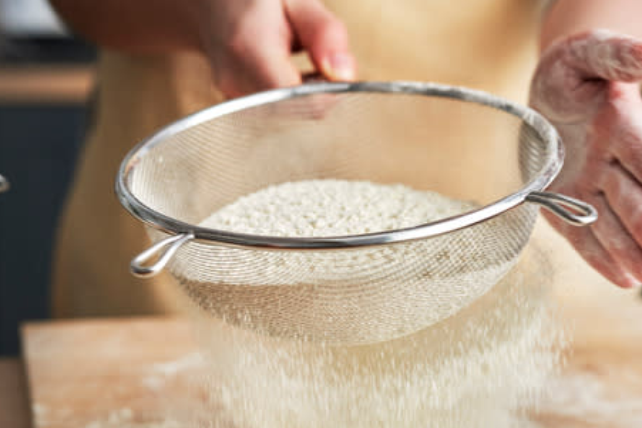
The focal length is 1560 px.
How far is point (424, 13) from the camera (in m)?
1.084
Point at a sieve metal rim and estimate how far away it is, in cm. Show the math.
Pixel: (350, 239)
Edge pixels: (116, 188), (560, 154)
Apparent size = √((560 − 116)² + (188 − 154)²) = 445 px
True size ≈ 21.4 cm
Distance from the camera = focal length × true size ÷ apparent size = 1560 × 21.4 ÷ 445 = 75.0 cm
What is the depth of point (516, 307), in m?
0.848
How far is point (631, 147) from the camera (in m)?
0.775
